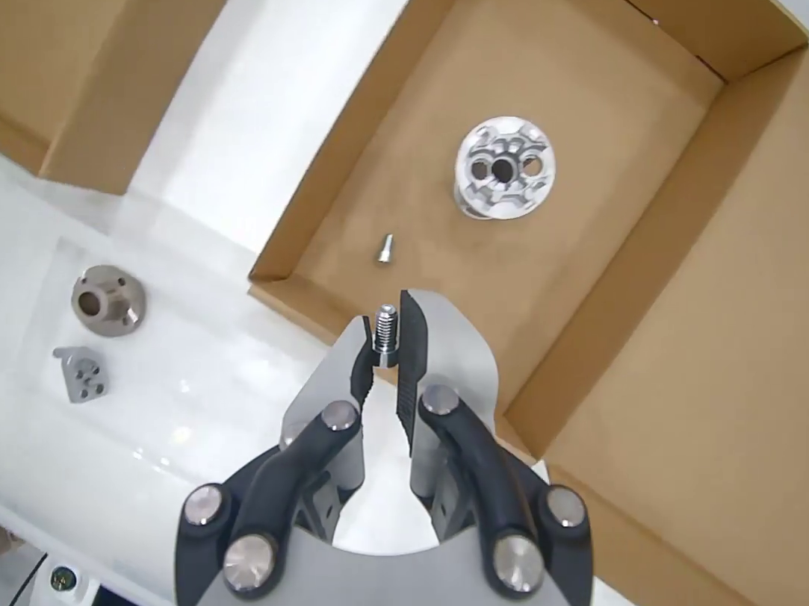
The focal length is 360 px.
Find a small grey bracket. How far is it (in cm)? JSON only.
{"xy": [84, 373], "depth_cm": 27.5}
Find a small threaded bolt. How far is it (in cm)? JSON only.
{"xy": [384, 336], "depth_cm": 12.0}
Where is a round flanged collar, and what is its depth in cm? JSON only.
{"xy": [106, 299], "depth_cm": 26.1}
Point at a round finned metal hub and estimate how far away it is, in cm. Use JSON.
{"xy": [506, 169], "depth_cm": 21.3}
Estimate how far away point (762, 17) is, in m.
0.19
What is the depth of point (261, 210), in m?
0.27
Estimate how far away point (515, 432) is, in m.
0.26
